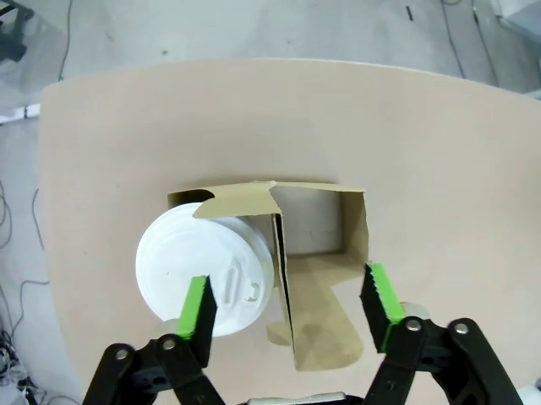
- pixel 349,22 distance to camera (feet): 3.9
- pixel 388,141 distance from lens (feet): 1.2
- pixel 419,40 distance from viewpoint (feet): 4.0
